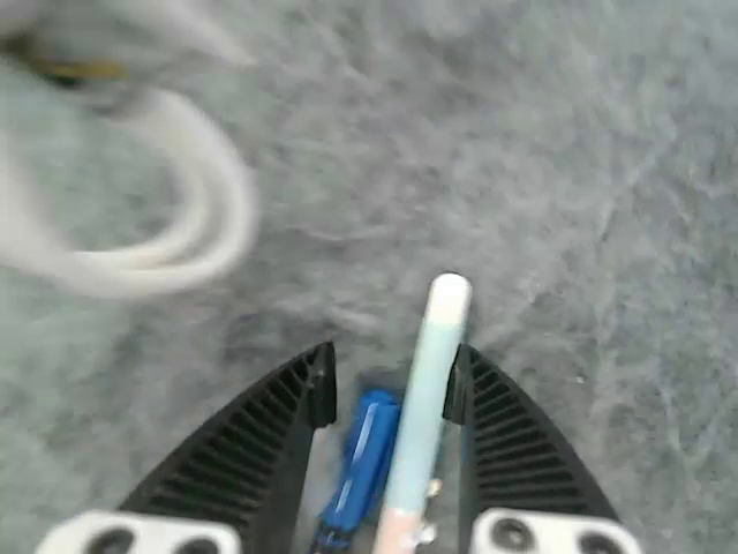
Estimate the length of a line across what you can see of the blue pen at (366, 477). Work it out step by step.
True size ≈ 1.5 cm
Edges: (340, 469), (384, 483)
Size in pixels = √((384 − 340)² + (483 − 469)²) = 46 px
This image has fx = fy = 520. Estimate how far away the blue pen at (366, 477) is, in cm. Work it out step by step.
Depth = focal length × true size ÷ size in pixels = 520 × 1.5 ÷ 46 = 17.0 cm
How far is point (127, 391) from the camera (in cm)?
17.4
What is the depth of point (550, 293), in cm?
16.3
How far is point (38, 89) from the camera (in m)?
0.183
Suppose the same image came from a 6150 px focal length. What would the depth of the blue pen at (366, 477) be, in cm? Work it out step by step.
Depth = focal length × true size ÷ size in pixels = 6150 × 1.5 ÷ 46 = 200.5 cm
